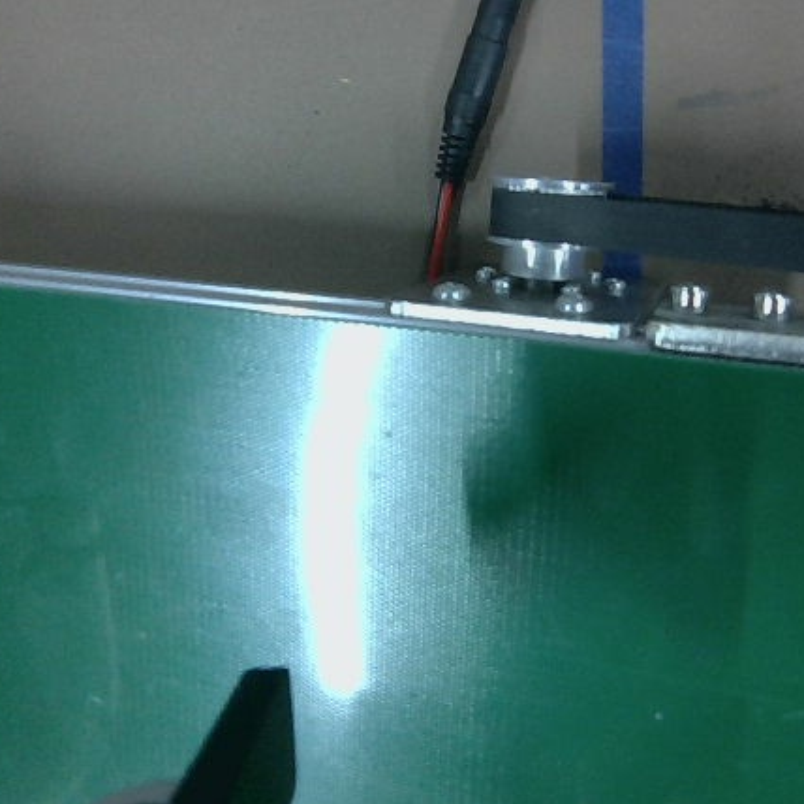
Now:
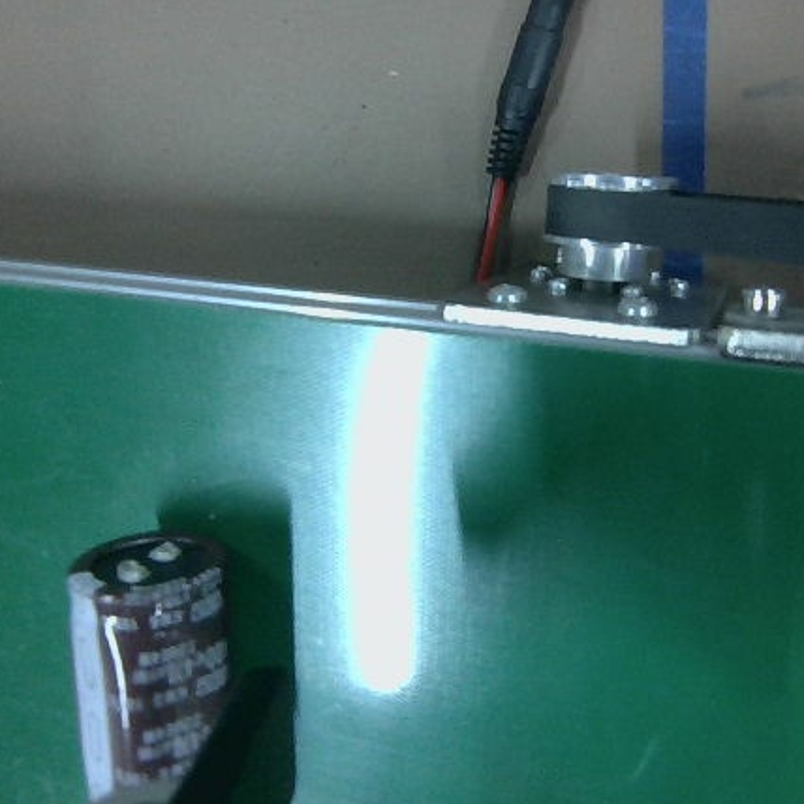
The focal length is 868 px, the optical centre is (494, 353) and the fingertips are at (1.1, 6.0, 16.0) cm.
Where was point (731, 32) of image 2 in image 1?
[667, 45]
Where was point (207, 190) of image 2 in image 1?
[163, 192]
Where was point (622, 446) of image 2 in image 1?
[561, 433]
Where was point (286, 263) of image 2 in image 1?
[240, 263]
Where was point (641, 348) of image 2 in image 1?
[576, 341]
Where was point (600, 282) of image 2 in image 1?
[541, 281]
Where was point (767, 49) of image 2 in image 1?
[700, 62]
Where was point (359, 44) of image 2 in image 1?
[312, 51]
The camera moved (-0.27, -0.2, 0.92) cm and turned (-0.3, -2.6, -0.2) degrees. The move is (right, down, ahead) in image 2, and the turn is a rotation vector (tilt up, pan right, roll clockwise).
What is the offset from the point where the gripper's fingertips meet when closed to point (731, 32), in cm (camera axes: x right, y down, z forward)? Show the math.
In image 1: (667, 45)
Lens distortion: small
Corrected for the turn = (667, 45) rotated by (0.3, 2.6, 0.2) degrees = (710, 37)
Shift in x = 710 - 731 = -21 px
Pixels from centre = 710 - 494 = 216 px
Depth = (focal length * move right - pixels from centre * move ahead) / shift = (868 * (-0.27) - 216 * 0.92) / (-21) = (-234.36 - 198.72) / (-21) = -433.08 / (-21) = 20.6 cm
Right of the camera = (x - centre x) * depth / focal length = (731 - 494) * 20.6 / 868 = 5.6 cm
Down from the camera = (y - centre y) * depth / focal length = (32 - 353) * 20.6 / 868 = -7.6 cm
From the fingertips = (right, down, depth) - fingertips = (5.6, -7.6, 20.6) - (1.1, 6.0, 16.0) = (4.5, -13.6, 4.6) cm
Between the fingers? no
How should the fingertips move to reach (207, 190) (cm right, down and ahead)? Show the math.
In image 1: (163, 192)
Lens distortion: small
Corrected for the turn = (163, 192) rotated by (0.3, 2.6, 0.2) degrees = (208, 189)
Shift in x = 208 - 207 = 1 px, too small to triangulate
Estimated depth ~ 24.6 cm
Right of the camera = (x - centre x) * depth / focal length = (207 - 494) * 24.6 / 868 = -8.1 cm
Down from the camera = (y - centre y) * depth / focal length = (190 - 353) * 24.6 / 868 = -4.6 cm
From the fingertips = (right, down, depth) - fingertips = (-8.1, -4.6, 24.6) - (1.1, 6.0, 16.0) = (-9.2, -10.6, 8.6) cm
Between the fingers? no
